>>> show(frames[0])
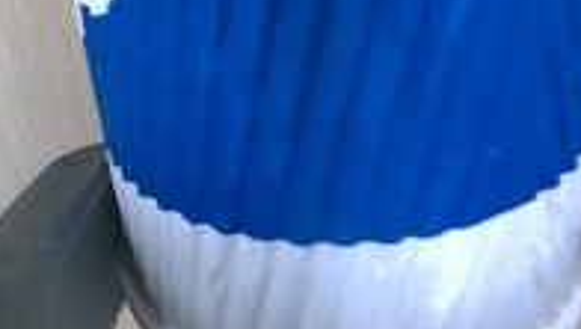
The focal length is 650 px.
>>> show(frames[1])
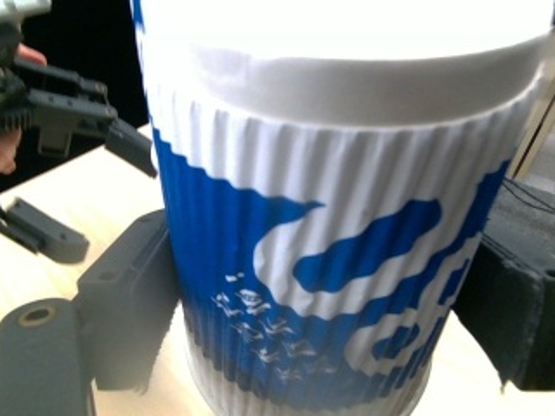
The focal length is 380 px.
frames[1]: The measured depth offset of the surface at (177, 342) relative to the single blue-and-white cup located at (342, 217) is 34.9 cm.
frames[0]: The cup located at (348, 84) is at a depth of 5.7 cm.
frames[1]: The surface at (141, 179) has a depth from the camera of 59.8 cm.
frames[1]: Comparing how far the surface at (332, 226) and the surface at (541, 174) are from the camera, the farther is the surface at (541, 174).
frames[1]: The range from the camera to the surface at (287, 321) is 5.7 cm.
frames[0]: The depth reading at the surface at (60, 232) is 7.2 cm.
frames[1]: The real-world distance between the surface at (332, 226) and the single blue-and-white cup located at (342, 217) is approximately 0.2 cm.
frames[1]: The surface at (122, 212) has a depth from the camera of 54.6 cm.
